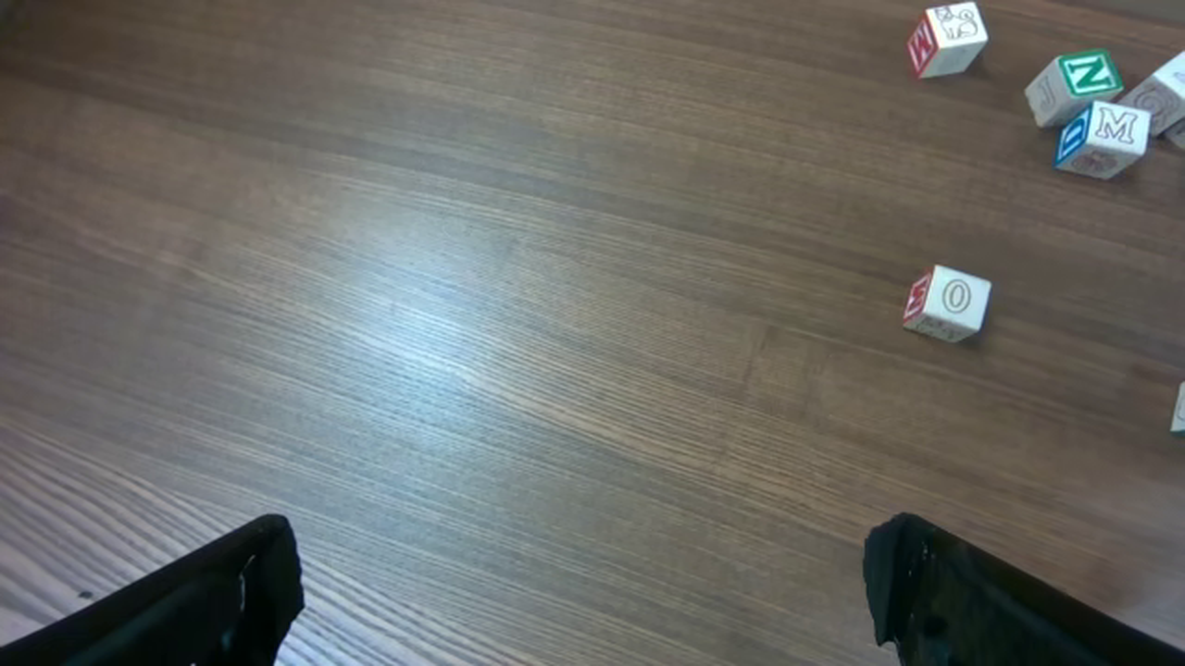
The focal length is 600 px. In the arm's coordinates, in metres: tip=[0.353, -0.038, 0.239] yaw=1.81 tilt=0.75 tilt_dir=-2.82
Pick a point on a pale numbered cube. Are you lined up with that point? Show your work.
Pale numbered cube: pixel (1104, 135)
Spot straight below the gripper: (625, 526)
Offset right in the image ≈ 0.287 m
Offset up in the image ≈ 0.222 m
Image right, in the arm's axes = (cos(yaw), sin(yaw)) = (cos(1.81), sin(1.81)) = (-0.237, 0.972)
Image up, in the arm's axes = (-sin(yaw), cos(yaw)) = (-0.972, -0.237)
Move = offset right × image right + offset up × image up = 0.287 × (-0.237, 0.972) + 0.222 × (-0.972, -0.237) = (-0.284, 0.226) m
Target = tip + move = (0.353, -0.038) + (-0.284, 0.226) = (0.069, 0.188) m
Length of the move = √((-0.284)² + 0.226²) = 0.363 m
Lined up (within 0.02 m)? 0.363 ≥ 0.02, so no
